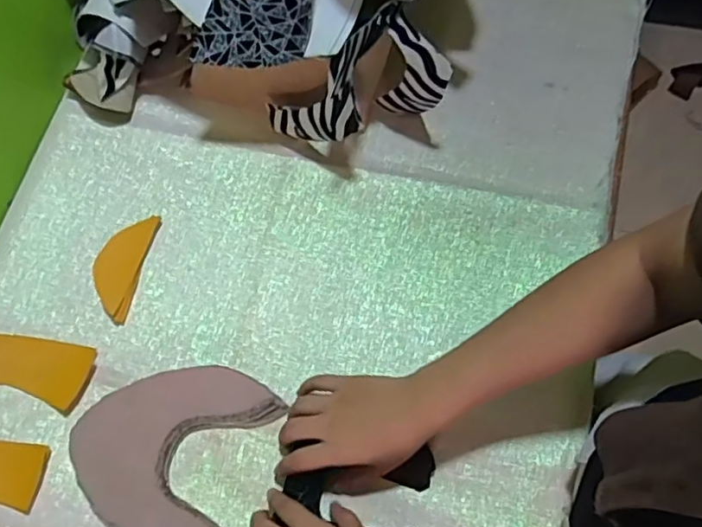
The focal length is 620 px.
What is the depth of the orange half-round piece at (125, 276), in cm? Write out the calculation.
Edge pixels: (154, 215), (114, 325)
Physical size ~ 11.6 cm
Size in pixels = sqrt((154 - 114)**2 + (325 - 215)**2) = 117 px
Depth = focal length * physical size / size in pixels = 620 * 11.6 / 117 = 61.5 cm
